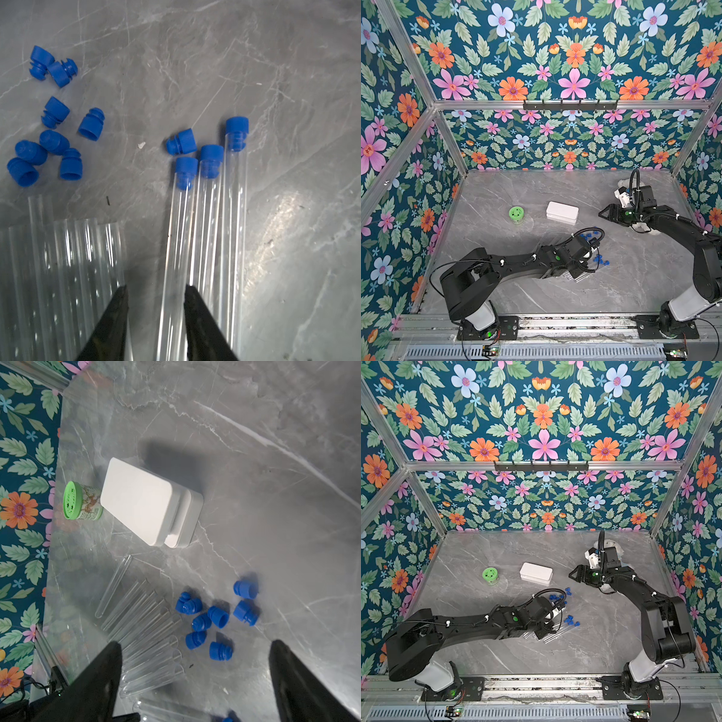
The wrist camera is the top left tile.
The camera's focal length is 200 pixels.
lateral correction for the stoppers seen at (55, 141)	left
tool tip to the stoppers seen at (55, 141) along axis (cm)	8.2
up-down alignment to the stoppers seen at (55, 141), tool frame (cm; use signs: + is up)	4.5
